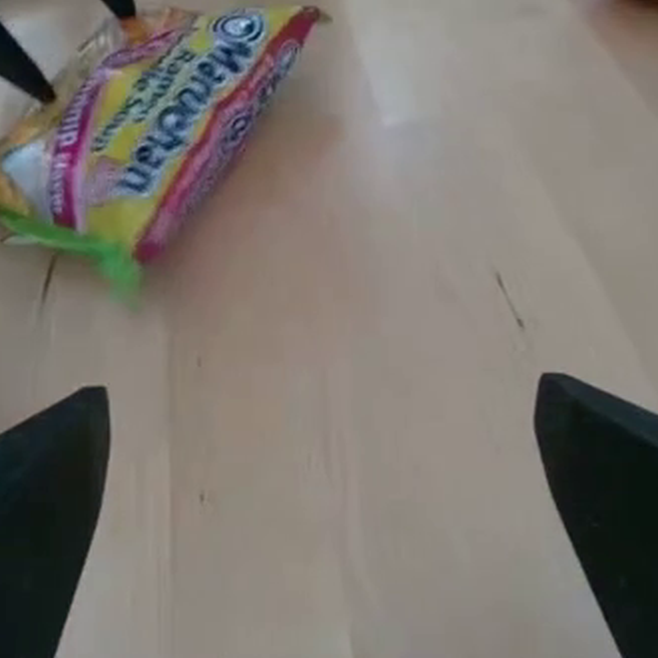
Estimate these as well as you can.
Input: Please report the left/right offset of the green packet near (136, 130) from the gripper. (Unit: inches) Number only. Positive means right.
Output: -2.1
Input: Would a 10 inches advance of the TCP along its approach vector fall short of the green packet near (136, 130)? True or false?
Output: False
Input: The green packet near (136, 130): how far above or below the gripper axis, as the wrist camera sees it in inches? Number only. Positive means down.
Output: -1.4
